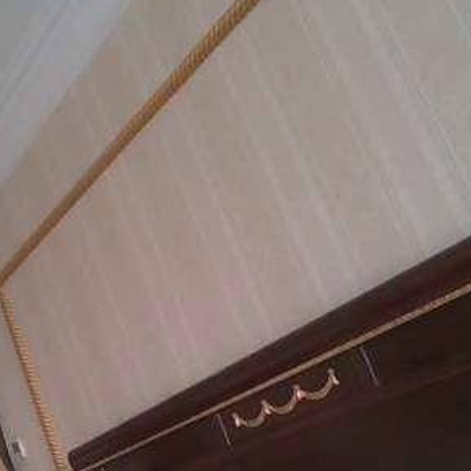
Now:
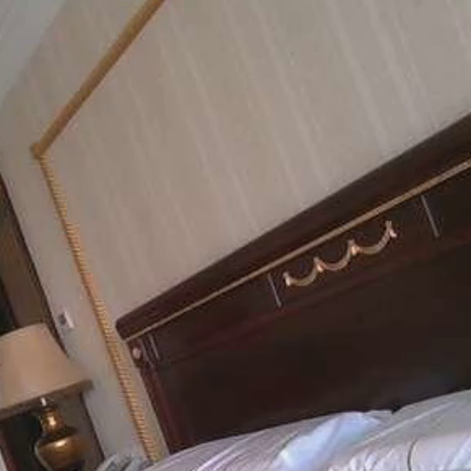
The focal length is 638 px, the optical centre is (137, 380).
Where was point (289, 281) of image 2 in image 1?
[239, 422]
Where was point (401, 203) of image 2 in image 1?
[343, 353]
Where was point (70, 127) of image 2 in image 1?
[28, 263]
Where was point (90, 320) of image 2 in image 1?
[43, 451]
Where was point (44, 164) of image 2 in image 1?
[2, 296]
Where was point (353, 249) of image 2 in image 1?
[298, 394]
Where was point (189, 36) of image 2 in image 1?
[139, 188]
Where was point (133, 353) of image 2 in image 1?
out of view
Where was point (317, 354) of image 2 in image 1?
out of view
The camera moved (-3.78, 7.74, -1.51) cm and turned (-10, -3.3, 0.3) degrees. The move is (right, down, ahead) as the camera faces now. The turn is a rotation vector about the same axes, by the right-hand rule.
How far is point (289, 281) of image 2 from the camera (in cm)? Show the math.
In image 1: (239, 422)
Lens distortion: small
With the camera's turn undone = (239, 422) rotated by (10, 3.3, -0.3) degrees = (278, 309)
Shift in y = 309 - 281 = 28 px
Pixels from centre = 309 - 380 = -71 px
Depth = (focal length * move down - pixels from centre * move ahead) / shift = (638 * 7.74 - (-71) * (-1.51)) / 28 = (4938.12 - 107.21) / 28 = 4830.91 / 28 = 172.5 cm
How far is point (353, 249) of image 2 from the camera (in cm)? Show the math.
In image 1: (298, 394)
Lens distortion: small
With the camera's turn undone = (298, 394) rotated by (10, 3.3, -0.3) degrees = (340, 280)
Shift in y = 280 - 249 = 31 px
Pixels from centre = 280 - 380 = -100 px
Depth = (focal length * move down - pixels from centre * move ahead) / shift = (638 * 7.74 - (-100) * (-1.51)) / 31 = (4938.12 - 151) / 31 = 4787.12 / 31 = 154.4 cm
